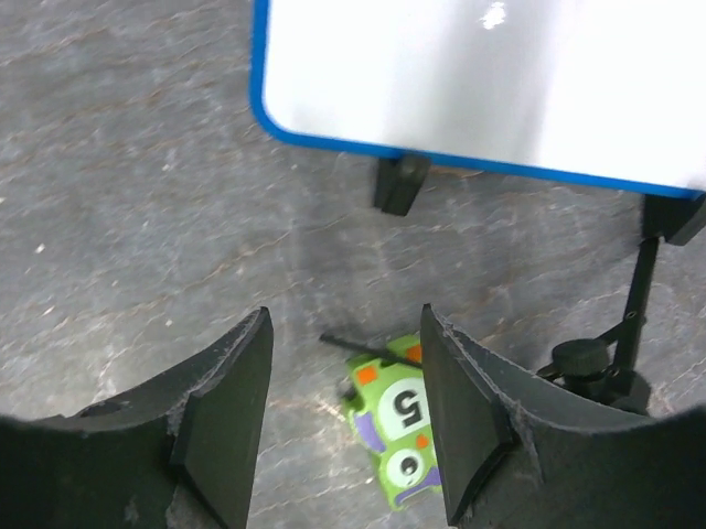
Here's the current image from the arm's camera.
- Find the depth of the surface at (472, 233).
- 0.244 meters
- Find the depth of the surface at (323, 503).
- 0.227 meters
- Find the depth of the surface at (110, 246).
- 0.211 meters
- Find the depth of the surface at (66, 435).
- 0.042 meters
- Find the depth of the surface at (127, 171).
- 0.213 meters
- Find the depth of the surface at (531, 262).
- 0.251 meters
